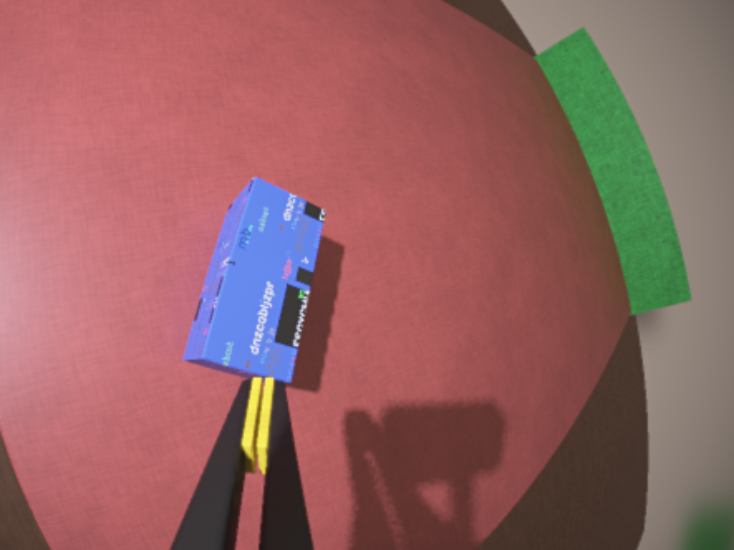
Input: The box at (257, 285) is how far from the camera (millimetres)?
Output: approx. 174 mm
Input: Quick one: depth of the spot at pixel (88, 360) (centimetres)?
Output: approx. 15.0 cm
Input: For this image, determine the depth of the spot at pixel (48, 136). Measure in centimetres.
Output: approx. 15.2 cm
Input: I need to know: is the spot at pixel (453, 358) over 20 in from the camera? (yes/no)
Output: no
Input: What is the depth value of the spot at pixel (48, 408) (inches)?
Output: approx. 5.1 in
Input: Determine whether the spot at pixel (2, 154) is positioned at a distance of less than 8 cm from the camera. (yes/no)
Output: no
